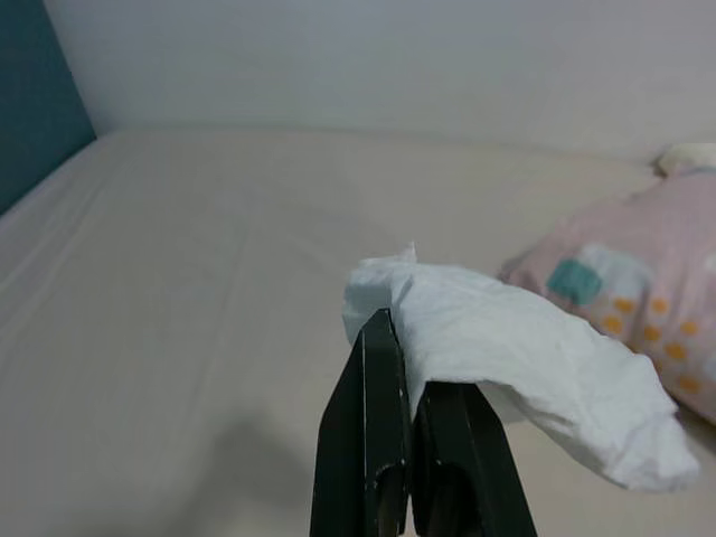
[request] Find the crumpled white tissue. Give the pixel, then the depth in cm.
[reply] (506, 350), 8 cm
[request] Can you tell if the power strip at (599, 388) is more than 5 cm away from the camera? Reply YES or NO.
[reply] not visible
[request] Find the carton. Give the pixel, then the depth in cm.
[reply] not in this picture
